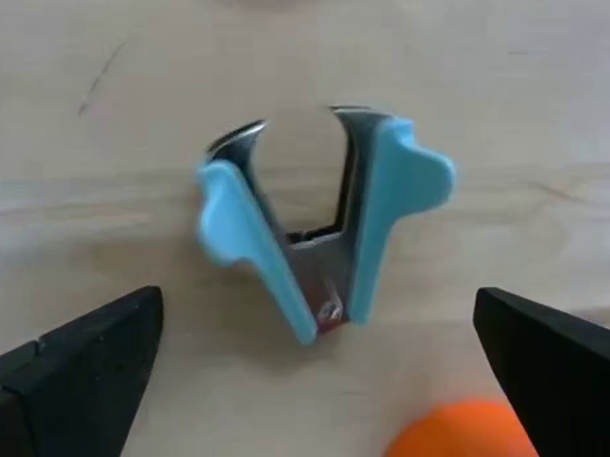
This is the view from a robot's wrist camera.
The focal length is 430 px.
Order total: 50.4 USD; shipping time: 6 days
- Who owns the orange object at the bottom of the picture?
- Can't tell from the photo
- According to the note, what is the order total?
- The order total is 50.4 USD.
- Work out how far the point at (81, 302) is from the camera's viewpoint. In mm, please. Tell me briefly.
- 104 millimeters from the camera.
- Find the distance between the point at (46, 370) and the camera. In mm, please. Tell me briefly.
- Looks like 60 millimeters.
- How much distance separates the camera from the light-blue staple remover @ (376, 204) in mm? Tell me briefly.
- The depth is 95 millimeters.
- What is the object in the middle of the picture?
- It is a light-blue and metal staple remover.
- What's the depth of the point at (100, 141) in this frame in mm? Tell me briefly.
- Close to 101 millimeters.
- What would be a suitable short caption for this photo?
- Staple remover between two gripper fingers
